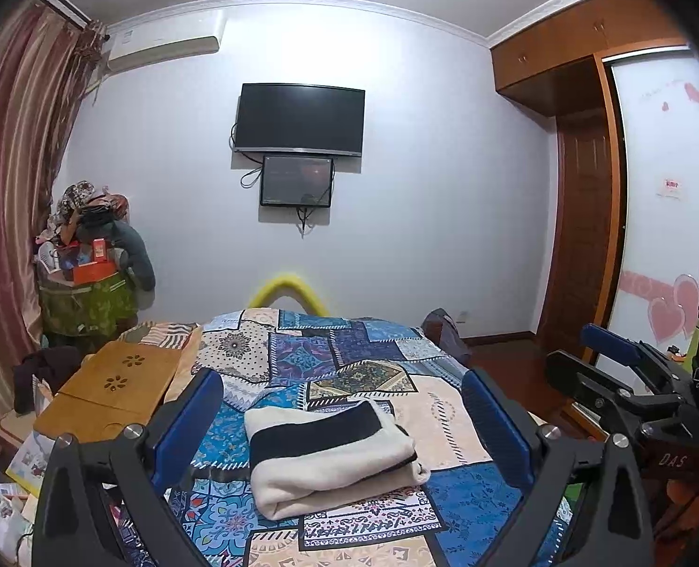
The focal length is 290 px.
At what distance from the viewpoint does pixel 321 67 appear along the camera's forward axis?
1431 mm

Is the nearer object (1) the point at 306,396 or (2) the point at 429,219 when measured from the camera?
(1) the point at 306,396

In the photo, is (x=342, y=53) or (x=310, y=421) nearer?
(x=310, y=421)

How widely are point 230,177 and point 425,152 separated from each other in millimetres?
1235

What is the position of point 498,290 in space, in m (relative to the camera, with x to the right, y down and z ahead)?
(1.211, 0.056, 2.121)

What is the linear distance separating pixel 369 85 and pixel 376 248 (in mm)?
1077

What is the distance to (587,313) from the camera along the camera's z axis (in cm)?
166.5

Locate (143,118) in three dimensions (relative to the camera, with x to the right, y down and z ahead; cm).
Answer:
(-129.7, -106.2, 125.2)

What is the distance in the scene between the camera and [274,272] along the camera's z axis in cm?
169.2

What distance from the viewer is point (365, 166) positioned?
65.22 inches

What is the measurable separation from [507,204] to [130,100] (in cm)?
283.1

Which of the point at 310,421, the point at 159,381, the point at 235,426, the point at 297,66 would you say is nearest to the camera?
the point at 310,421

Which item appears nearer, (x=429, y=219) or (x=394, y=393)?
(x=394, y=393)

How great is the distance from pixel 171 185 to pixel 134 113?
0.636 m

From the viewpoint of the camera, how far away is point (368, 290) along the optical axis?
1.856 meters

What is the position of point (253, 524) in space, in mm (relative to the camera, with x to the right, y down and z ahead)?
(-121, 312, 259)

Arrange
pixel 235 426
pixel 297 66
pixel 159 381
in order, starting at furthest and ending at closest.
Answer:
pixel 297 66
pixel 159 381
pixel 235 426

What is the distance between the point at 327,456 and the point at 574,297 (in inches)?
94.09

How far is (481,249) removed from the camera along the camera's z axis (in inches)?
78.22

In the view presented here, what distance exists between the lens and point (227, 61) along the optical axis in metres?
1.286

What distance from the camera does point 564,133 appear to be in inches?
67.70

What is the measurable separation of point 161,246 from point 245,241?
1.818 feet

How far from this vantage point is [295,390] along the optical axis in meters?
0.604
